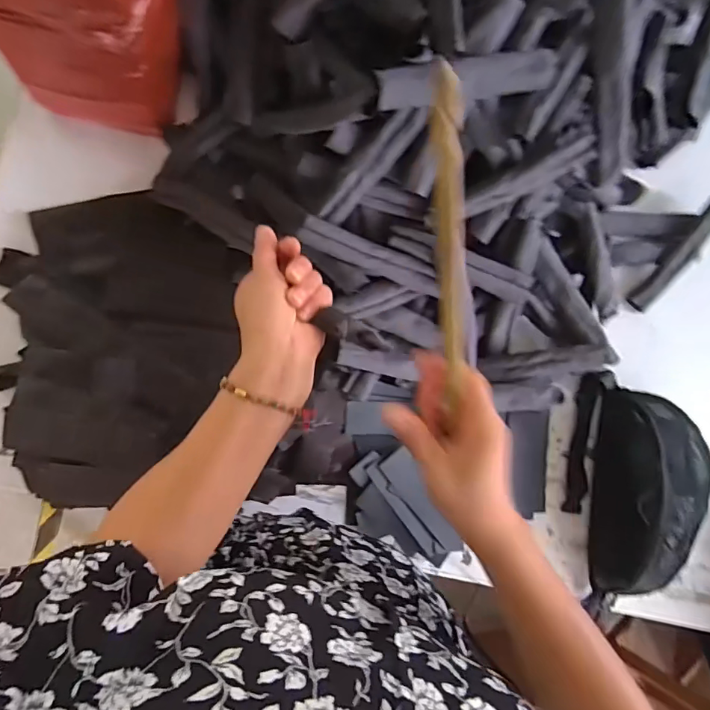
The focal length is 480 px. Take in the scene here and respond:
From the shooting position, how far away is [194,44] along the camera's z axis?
0.596m

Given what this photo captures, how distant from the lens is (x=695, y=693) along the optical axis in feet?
4.033

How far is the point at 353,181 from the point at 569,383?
41.8 cm

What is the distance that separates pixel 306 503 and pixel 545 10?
60.6 cm

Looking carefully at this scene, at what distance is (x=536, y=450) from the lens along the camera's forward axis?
712 millimetres

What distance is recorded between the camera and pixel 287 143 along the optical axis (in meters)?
0.579

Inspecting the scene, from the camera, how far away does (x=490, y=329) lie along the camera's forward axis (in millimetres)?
679

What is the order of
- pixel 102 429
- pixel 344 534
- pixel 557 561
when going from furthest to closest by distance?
pixel 557 561, pixel 102 429, pixel 344 534

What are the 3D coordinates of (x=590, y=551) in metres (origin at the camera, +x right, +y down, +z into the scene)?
(0.335, 0.287, 0.718)

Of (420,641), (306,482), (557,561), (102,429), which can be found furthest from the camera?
(557,561)

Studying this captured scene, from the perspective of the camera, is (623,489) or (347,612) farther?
(623,489)

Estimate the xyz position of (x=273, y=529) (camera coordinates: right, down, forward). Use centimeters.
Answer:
(-8.1, 17.3, 45.6)

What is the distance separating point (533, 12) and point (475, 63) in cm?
7.6

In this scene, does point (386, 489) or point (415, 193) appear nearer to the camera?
point (415, 193)

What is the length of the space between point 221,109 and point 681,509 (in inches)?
30.55

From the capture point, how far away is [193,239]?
61.5 cm

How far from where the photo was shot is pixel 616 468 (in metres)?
0.704

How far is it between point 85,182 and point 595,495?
2.788ft

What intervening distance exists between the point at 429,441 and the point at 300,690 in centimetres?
18.1

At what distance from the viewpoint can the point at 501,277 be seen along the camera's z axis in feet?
2.074

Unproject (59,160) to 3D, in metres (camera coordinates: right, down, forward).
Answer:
(-0.402, -0.261, 0.640)

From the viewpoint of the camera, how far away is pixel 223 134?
0.598 meters

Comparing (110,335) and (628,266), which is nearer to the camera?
(110,335)
